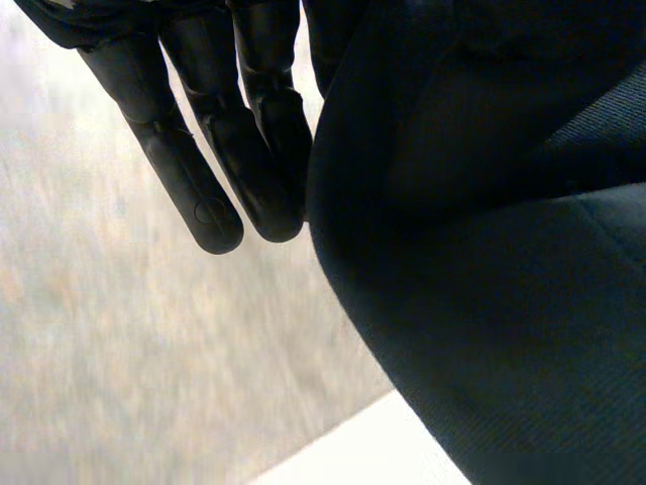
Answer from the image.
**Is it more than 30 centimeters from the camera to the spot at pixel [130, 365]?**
Yes.

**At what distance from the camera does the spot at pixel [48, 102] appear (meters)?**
0.570 meters.

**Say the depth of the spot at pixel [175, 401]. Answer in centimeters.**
60.3 centimeters.

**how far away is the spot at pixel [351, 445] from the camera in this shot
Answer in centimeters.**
63.8 centimeters.

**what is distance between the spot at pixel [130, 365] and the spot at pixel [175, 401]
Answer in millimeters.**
87 millimeters.

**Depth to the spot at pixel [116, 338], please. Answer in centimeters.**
57.9 centimeters.

